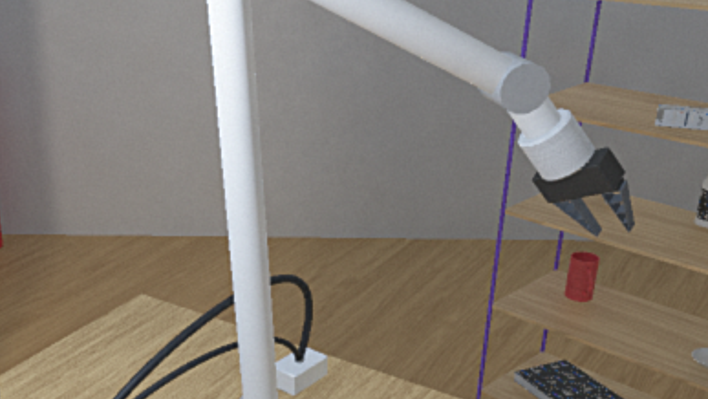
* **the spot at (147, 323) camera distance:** 1.66m
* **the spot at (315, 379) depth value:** 1.50m
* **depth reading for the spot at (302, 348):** 1.48m
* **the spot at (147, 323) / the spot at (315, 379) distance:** 0.37m
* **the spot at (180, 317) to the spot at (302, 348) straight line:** 0.32m
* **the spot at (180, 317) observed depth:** 1.69m
